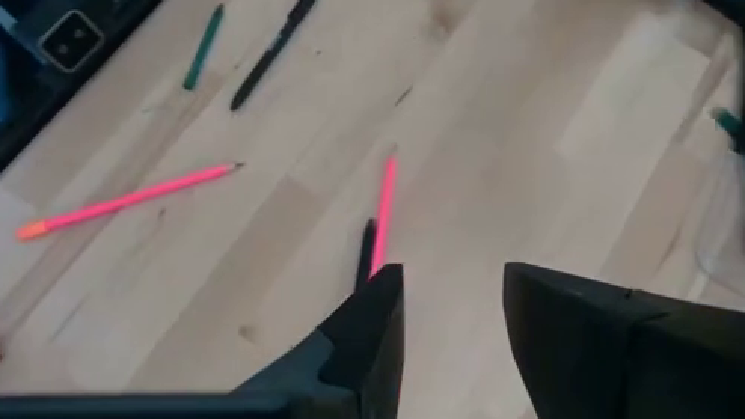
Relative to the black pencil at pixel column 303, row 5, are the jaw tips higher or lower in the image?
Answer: lower
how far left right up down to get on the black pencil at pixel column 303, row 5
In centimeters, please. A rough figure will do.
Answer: 12 centimeters to the left / 7 centimeters up
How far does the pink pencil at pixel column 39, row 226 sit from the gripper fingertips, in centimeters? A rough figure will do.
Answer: 42 centimeters
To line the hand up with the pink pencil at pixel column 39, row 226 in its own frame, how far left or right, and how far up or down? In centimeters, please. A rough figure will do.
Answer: 31 centimeters to the left / 10 centimeters down
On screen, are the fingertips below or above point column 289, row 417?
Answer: above
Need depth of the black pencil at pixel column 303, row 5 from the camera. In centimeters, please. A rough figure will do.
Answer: 46 centimeters
